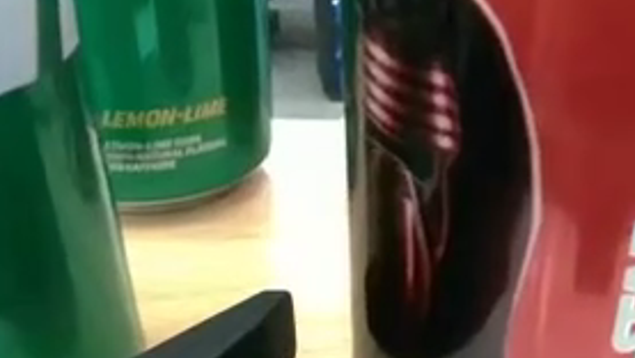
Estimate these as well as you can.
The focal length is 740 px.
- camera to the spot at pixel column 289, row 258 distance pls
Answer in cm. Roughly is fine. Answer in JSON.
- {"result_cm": 19}
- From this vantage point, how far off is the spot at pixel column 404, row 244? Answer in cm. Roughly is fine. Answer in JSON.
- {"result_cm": 8}
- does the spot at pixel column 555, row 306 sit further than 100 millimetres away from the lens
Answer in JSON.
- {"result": false}
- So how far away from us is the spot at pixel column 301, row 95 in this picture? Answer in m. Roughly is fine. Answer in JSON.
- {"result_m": 2.66}
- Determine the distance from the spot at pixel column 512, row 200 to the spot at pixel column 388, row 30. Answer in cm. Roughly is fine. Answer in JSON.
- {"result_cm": 2}
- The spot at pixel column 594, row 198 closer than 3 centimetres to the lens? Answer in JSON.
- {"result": false}
